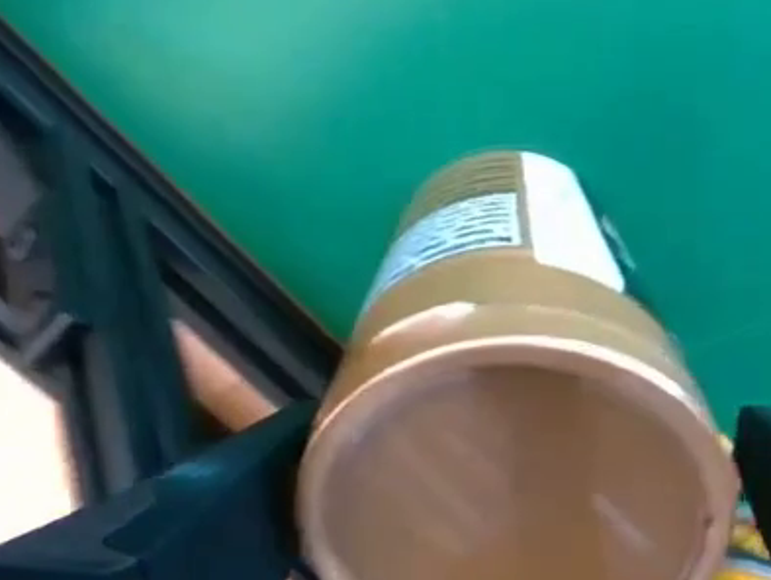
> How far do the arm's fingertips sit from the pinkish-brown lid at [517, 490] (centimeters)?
Estimated at 2.3 cm.
